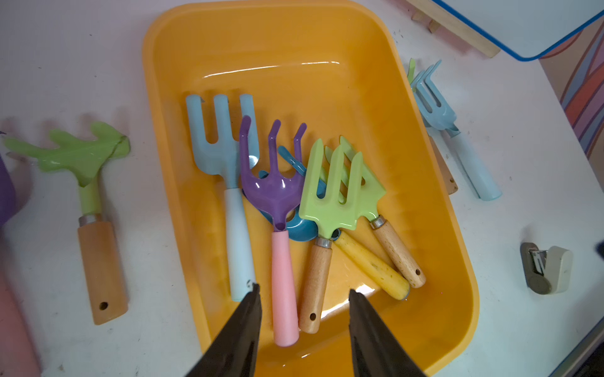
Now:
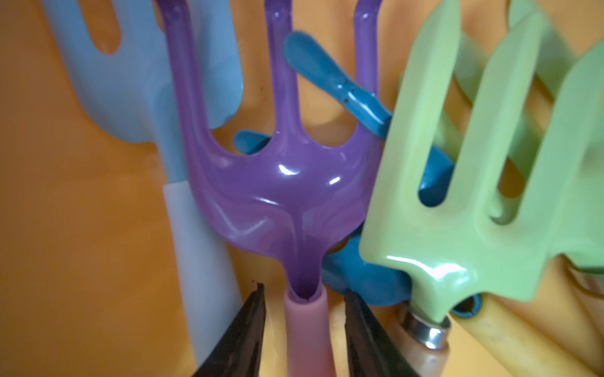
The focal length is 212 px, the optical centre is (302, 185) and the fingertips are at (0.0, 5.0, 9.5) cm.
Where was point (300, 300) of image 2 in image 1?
[278, 230]
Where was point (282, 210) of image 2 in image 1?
[272, 198]
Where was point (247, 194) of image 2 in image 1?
[261, 193]
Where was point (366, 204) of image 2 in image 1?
[300, 197]
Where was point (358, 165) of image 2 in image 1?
[296, 184]
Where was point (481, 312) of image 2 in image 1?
[340, 234]
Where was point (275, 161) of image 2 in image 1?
[271, 182]
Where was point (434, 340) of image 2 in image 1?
[327, 245]
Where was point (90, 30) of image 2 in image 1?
[205, 137]
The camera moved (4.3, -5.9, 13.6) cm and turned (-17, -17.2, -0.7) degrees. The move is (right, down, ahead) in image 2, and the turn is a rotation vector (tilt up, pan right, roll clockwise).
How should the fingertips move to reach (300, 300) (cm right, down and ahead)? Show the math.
In image 1: (278, 230)
Lens distortion: small
With the camera's turn undone = (278, 230) rotated by (17, 17.2, 0.7) degrees = (342, 166)
Disparity in y = 166 - 300 = -134 px
Pixels from centre = 166 - 185 = -19 px
Depth = (focal length · move down - pixels from centre · move ahead) / disparity = (212 · (-5.9) - (-19) · 13.6) / (-134) = (-1250.8 - (-258.4)) / (-134) = -992.4 / (-134) = 7.4 cm
Right of the camera ≈ -0.1 cm
Down from the camera ≈ 3.8 cm
Offset = (right, down, depth) - fingertips = (-0.1, 3.8, 7.4) - (0.0, 5.0, 9.5) = (-0.1, -1.2, -2.1) cm
Would the fingertips close on that exact spot? no
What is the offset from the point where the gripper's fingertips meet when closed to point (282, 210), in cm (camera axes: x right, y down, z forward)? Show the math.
In image 1: (272, 198)
Lens distortion: small
With the camera's turn undone = (272, 198) rotated by (17, 17.2, 0.7) degrees = (337, 134)
Disparity in y = 134 - 210 = -76 px
Pixels from centre = 134 - 185 = -51 px
Depth = (focal length · move down - pixels from centre · move ahead) / disparity = (212 · (-5.9) - (-51) · 13.6) / (-76) = (-1250.8 - (-693.6)) / (-76) = -557.2 / (-76) = 7.3 cm
Right of the camera = (x - centre x) · depth / focal length = (282 - 302) · 7.3 / 212 = -0.7 cm
Down from the camera = (y - centre y) · depth / focal length = (210 - 185) · 7.3 / 212 = 0.9 cm
Offset = (right, down, depth) - fingertips = (-0.7, 0.9, 7.3) - (0.0, 5.0, 9.5) = (-0.7, -4.1, -2.2) cm
Would the fingertips close on that exact spot? no
